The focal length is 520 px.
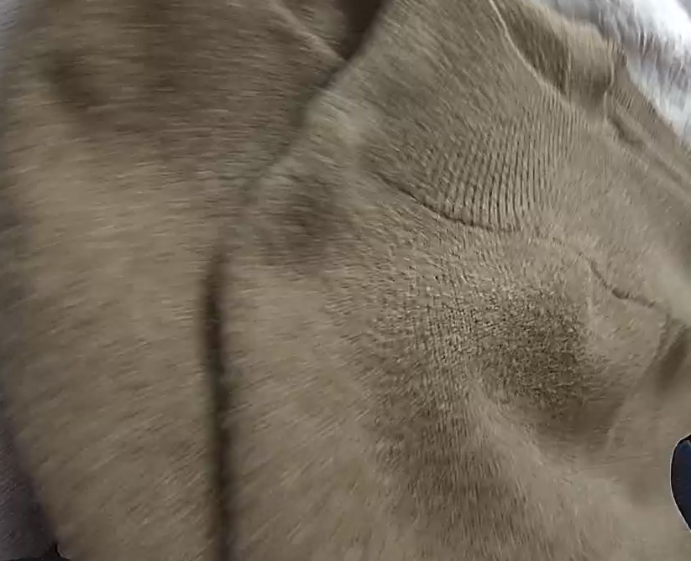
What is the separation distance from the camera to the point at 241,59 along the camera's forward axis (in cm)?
11.0

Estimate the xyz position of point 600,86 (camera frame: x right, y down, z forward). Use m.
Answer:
(0.102, -0.081, 0.184)

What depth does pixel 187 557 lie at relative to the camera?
0.299 ft

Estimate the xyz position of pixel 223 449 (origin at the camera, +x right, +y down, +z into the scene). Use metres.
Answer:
(-0.026, 0.034, 0.101)

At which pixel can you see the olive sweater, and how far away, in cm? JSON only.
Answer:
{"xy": [416, 350], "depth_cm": 12.1}

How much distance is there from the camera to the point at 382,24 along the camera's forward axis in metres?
0.125

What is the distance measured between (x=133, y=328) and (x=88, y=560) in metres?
0.048

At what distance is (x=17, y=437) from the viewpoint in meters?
0.081

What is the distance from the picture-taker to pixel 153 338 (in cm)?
9.8

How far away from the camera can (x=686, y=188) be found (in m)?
0.224

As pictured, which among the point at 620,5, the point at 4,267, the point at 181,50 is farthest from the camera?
the point at 620,5

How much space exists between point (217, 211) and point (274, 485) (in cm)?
5.8

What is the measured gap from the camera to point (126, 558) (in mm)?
85

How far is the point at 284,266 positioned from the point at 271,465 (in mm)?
42

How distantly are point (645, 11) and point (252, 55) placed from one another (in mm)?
236

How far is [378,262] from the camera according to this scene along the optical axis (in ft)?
0.395

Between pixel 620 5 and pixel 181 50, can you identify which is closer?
pixel 181 50

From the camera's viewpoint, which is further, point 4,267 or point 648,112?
point 648,112
